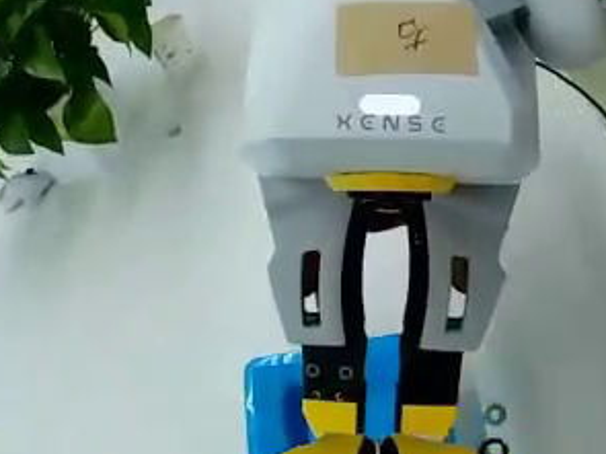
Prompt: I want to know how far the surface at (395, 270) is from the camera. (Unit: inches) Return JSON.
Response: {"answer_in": 13.3}

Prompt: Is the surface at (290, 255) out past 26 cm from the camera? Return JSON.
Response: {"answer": false}

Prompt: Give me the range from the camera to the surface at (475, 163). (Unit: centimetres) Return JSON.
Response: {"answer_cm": 7.5}

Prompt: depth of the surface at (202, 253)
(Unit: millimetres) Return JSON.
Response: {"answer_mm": 407}

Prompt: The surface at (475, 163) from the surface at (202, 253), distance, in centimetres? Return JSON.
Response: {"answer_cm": 35.8}

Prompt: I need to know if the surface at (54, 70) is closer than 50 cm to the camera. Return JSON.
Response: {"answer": true}

